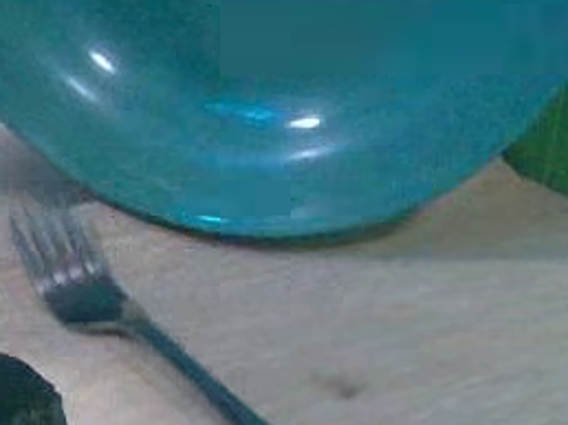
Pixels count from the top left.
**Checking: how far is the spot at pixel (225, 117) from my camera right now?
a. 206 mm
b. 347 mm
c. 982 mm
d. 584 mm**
b

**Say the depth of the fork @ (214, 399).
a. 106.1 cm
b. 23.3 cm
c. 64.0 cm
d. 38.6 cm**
b

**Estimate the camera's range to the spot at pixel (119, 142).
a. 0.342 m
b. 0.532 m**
a

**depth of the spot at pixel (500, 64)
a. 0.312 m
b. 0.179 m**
a

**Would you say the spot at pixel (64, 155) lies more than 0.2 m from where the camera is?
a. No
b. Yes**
b

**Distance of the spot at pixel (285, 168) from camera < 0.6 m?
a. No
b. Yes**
b

